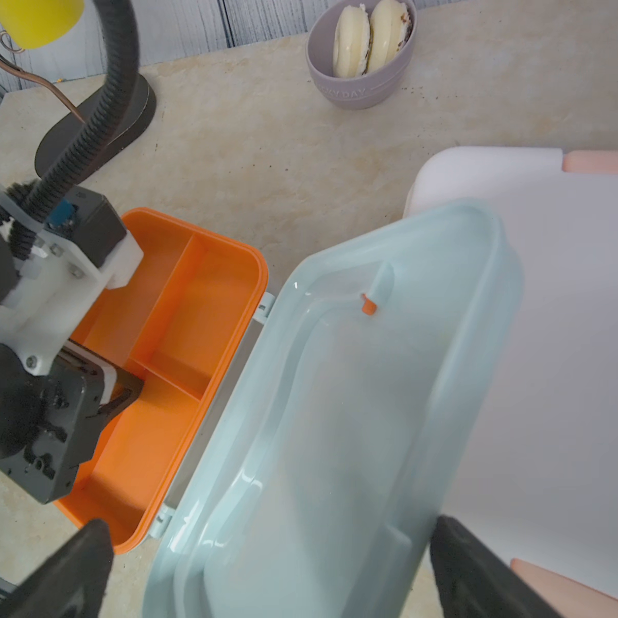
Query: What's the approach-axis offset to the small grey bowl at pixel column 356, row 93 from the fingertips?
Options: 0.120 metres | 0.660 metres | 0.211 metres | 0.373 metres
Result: 0.373 metres
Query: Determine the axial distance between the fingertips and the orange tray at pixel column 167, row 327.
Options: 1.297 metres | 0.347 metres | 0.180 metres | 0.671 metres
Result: 0.180 metres
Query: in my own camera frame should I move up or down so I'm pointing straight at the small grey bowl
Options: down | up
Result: up
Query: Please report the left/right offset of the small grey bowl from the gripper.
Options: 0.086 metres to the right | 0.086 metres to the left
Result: 0.086 metres to the right
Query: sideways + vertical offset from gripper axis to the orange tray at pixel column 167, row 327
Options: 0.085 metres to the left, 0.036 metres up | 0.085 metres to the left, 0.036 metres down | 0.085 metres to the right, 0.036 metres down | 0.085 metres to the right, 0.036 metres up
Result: 0.085 metres to the left, 0.036 metres down
